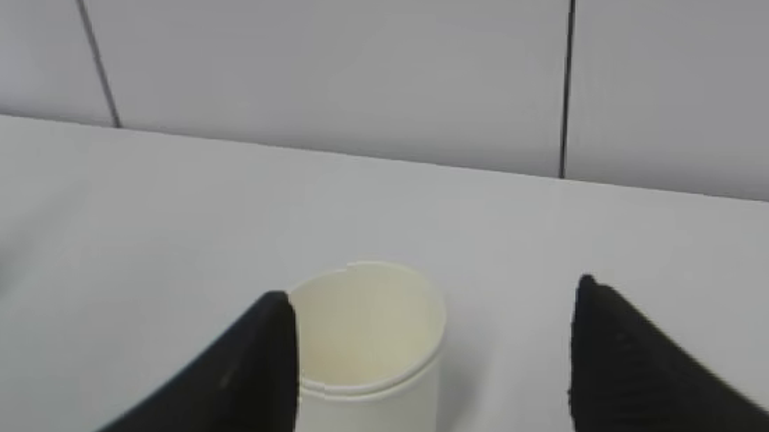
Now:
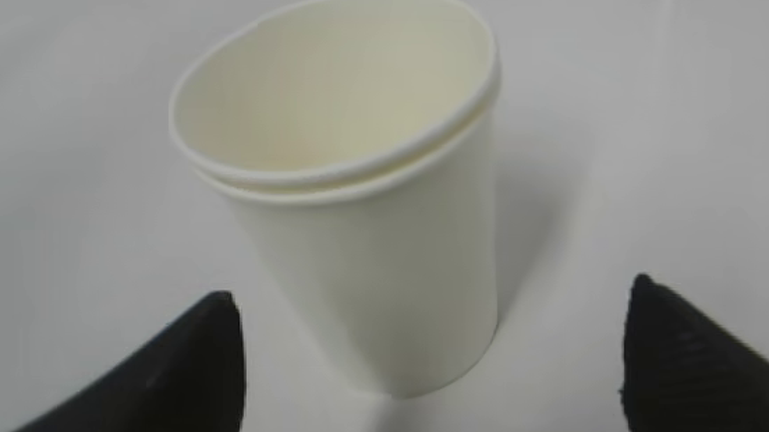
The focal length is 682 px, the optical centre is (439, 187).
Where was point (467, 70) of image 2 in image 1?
[426, 314]
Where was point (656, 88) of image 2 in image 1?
[537, 298]
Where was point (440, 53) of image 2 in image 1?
[411, 302]
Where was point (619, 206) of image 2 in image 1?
[509, 385]
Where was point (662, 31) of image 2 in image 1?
[543, 252]
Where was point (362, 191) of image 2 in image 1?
[377, 398]
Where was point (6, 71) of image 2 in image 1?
[42, 234]
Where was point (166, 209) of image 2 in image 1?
hidden
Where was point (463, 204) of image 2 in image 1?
[423, 399]
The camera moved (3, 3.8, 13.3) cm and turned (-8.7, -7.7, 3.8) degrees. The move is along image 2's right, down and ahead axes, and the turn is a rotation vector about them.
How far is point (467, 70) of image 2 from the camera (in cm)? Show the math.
Same point in image 1: (426, 314)
Lens distortion: small
Corrected for the turn = (426, 314) rotated by (8.7, 7.7, -3.8) degrees = (523, 207)
Parallax in y = 207 - 70 = 137 px
Pixels from centre = 207 - 187 = 20 px
Depth = (focal length * move down - pixels from centre * move ahead) / parallax = (682 * 3.8 - 20 * 13.3) / 137 = (2591.6 - 266) / 137 = 2325.6 / 137 = 17.0 cm
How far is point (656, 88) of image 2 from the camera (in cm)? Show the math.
Same point in image 1: (537, 298)
Lens distortion: small
Corrected for the turn = (537, 298) rotated by (8.7, 7.7, -3.8) degrees = (635, 185)
Parallax in y = 185 - 88 = 97 px
Pixels from centre = 185 - 187 = -2 px
Depth = (focal length * move down - pixels from centre * move ahead) / parallax = (682 * 3.8 - (-2) * 13.3) / 97 = (2591.6 - (-26.6)) / 97 = 2618.2 / 97 = 27.0 cm
